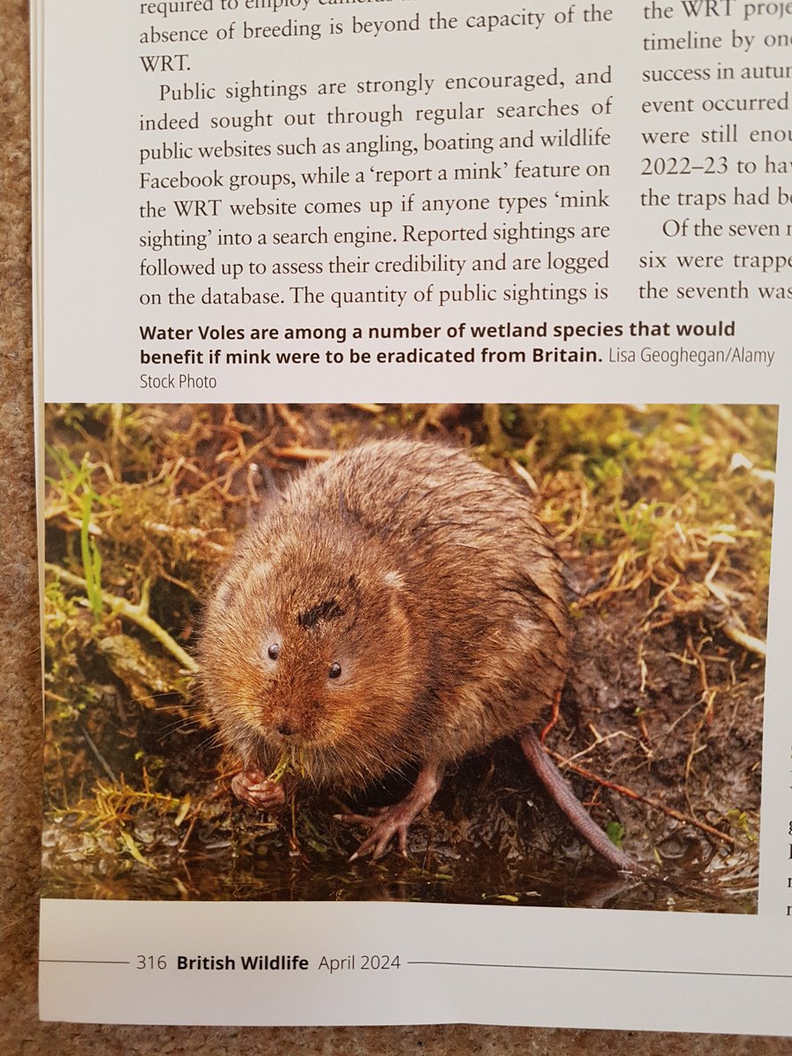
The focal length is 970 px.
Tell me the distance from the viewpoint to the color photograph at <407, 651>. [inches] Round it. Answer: 6 in.
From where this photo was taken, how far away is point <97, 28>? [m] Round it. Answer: 0.14 m.
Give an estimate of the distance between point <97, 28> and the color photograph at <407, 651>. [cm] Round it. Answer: 10 cm.
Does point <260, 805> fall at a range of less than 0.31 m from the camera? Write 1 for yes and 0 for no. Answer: 1
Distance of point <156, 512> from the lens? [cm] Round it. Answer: 15 cm.
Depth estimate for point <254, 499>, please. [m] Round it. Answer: 0.15 m.
